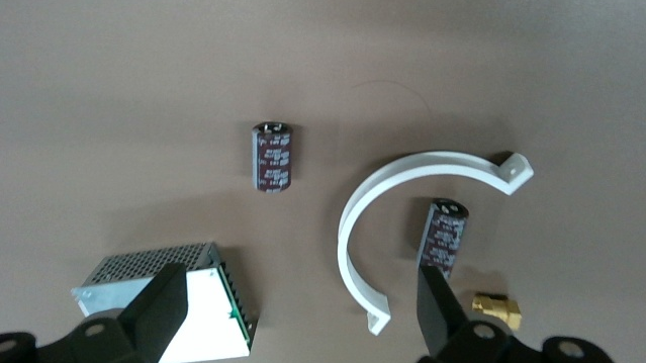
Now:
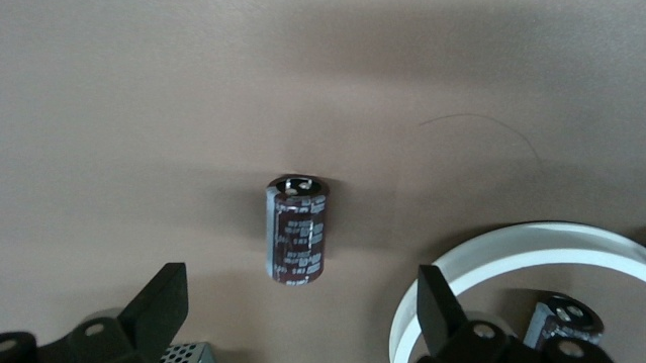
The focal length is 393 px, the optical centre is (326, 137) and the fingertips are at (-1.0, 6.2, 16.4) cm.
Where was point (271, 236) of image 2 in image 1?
[255, 160]
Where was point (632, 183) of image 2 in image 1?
[488, 125]
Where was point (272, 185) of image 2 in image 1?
[255, 128]
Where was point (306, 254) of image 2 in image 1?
[278, 171]
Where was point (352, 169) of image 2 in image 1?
[308, 117]
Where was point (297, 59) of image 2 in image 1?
[276, 32]
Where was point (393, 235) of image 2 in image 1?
[337, 160]
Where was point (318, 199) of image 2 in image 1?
[285, 135]
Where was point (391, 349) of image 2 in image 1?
[338, 236]
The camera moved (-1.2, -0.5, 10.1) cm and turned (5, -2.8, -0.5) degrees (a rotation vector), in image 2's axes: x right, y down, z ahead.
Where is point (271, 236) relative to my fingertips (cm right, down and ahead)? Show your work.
Match in image 1: (255, 160)
Lens distortion: small
Without the rotation = (255, 160) rotated by (-5, 2.8, 0.5) degrees = (274, 194)
Shift in y = 194 - 236 = -42 px
Pixels from centre = 194 - 137 = 57 px
Depth = (focal length * move down - pixels from centre * move ahead) / shift = (393 * (-0.5) - 57 * 10.1) / (-42) = (-196.5 - 575.7) / (-42) = -772.2 / (-42) = 18.4 cm
Right of the camera = (x - centre x) * depth / focal length = (271 - 326) * 18.4 / 393 = -2.6 cm
Down from the camera = (y - centre y) * depth / focal length = (236 - 137) * 18.4 / 393 = 4.6 cm
Offset = (right, down, depth) - fingertips = (-2.6, 4.6, 18.4) - (-1.0, 6.2, 16.4) = (-1.6, -1.6, 2.0) cm
Between the fingers? no
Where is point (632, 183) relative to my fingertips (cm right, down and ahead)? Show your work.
Match in image 1: (488, 125)
Lens distortion: small
Without the rotation = (488, 125) rotated by (-5, 2.8, 0.5) degrees = (511, 161)
Shift in x = 511 - 632 = -121 px
Pixels from centre = 511 - 326 = 185 px
Depth = (focal length * move right - pixels from centre * move ahead) / shift = (393 * (-1.2) - 185 * 10.1) / (-121) = (-471.6 - 1868.5) / (-121) = -2340.1 / (-121) = 19.3 cm
Right of the camera ≈ 15.2 cm
Down from the camera ≈ 2.3 cm
Offset = (right, down, depth) - fingertips = (15.2, 2.3, 19.3) - (-1.0, 6.2, 16.4) = (16.2, -3.9, 2.9) cm
Between the fingers? no
